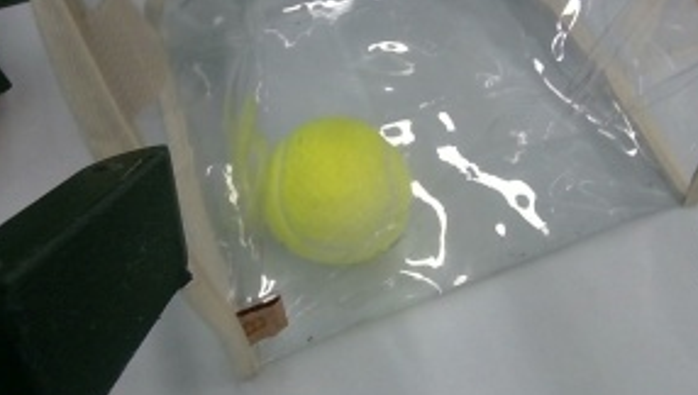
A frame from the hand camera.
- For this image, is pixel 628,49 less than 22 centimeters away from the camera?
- No.
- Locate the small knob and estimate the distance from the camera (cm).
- No small knob in view.
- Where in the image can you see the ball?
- 335,188
